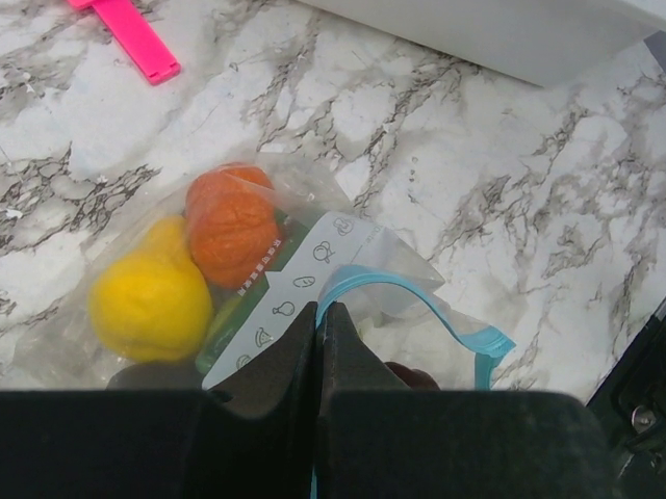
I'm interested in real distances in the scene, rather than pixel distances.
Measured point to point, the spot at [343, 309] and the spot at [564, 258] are 0.363 metres apart.
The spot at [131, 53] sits 0.324 metres from the camera.
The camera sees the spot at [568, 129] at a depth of 0.459 metres.
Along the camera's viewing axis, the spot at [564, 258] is 0.424 metres out.
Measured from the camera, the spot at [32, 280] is 0.283 metres away.
